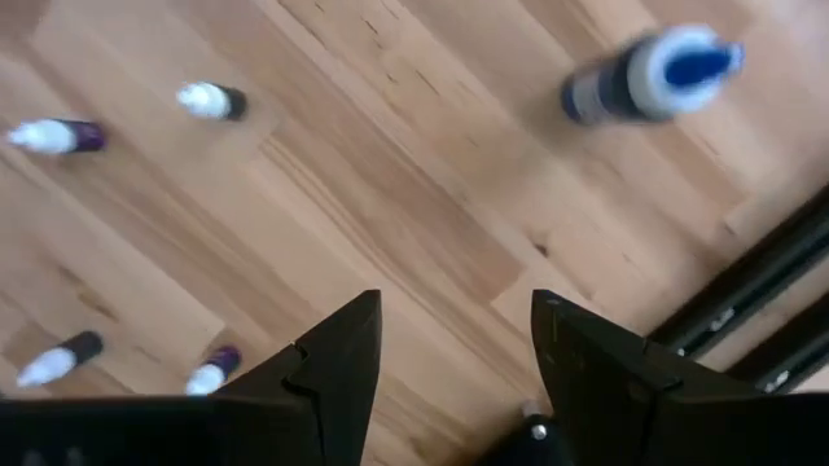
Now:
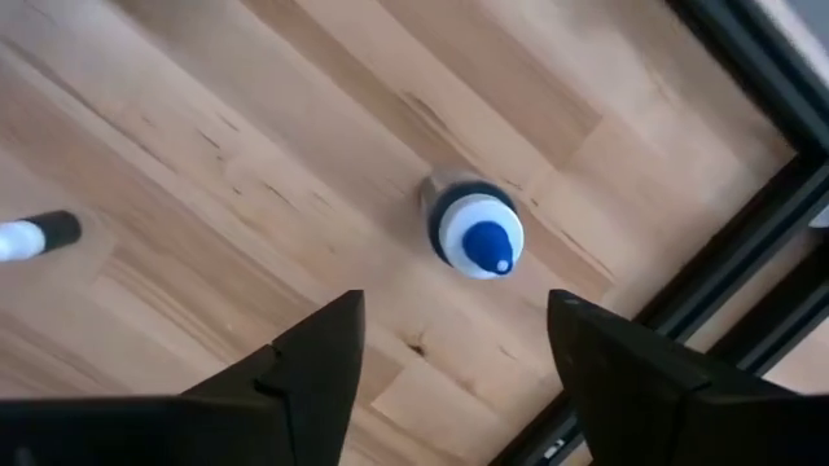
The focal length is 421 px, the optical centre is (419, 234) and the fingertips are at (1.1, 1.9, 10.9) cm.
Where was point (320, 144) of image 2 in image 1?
[473, 35]
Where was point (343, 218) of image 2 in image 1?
[486, 110]
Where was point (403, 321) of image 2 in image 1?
[530, 220]
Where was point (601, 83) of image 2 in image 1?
out of view
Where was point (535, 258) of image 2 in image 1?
[668, 161]
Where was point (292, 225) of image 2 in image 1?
[436, 114]
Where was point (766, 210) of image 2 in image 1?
out of view
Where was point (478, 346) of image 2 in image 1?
[602, 251]
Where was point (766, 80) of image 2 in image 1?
out of view
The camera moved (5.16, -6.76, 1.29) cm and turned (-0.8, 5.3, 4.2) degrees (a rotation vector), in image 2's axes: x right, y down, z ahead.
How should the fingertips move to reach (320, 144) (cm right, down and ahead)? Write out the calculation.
Same point in image 1: (473, 35)
Lens distortion: small
Without the rotation = (473, 35) rotated by (0.8, -5.3, -4.2) degrees = (419, 27)
Disparity in y = 27 − 144 = -117 px
Pixels from centre = 27 − 234 = -207 px
Depth = (focal length × move down − pixels from centre × move ahead) / disparity = (421 × (-6.76) − (-207) × 1.29) / (-117) = (-2845.96 − (-267.03)) / (-117) = -2578.93 / (-117) = 22.0 cm
Right of the camera = (x − centre x) × depth / focal length = (320 − 419) × 22.0 / 421 = -5.2 cm
Down from the camera = (y − centre y) × depth / focal length = (144 − 234) × 22.0 / 421 = -4.7 cm
From the fingertips = (right, down, depth) − fingertips = (-5.2, -4.7, 22.0) − (1.1, 1.9, 10.9) = (-6.3, -6.6, 11.1) cm
Is that point where the fingertips would close? no
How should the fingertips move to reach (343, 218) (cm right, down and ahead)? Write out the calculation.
Same point in image 1: (486, 110)
Lens distortion: small
Without the rotation = (486, 110) rotated by (0.8, -5.3, -4.2) degrees = (437, 102)
Disparity in y = 102 − 218 = -116 px
Pixels from centre = 102 − 234 = -132 px
Depth = (focal length × move down − pixels from centre × move ahead) / disparity = (421 × (-6.76) − (-132) × 1.29) / (-116) = (-2845.96 − (-170.28)) / (-116) = -2675.68 / (-116) = 23.1 cm
Right of the camera = (x − centre x) × depth / focal length = (343 − 419) × 23.1 / 421 = -4.2 cm
Down from the camera = (y − centre y) × depth / focal length = (218 − 234) × 23.1 / 421 = -0.9 cm
From the fingertips = (right, down, depth) − fingertips = (-4.2, -0.9, 23.1) − (1.1, 1.9, 10.9) = (-5.3, -2.8, 12.2) cm
Is that point where the fingertips would close? no
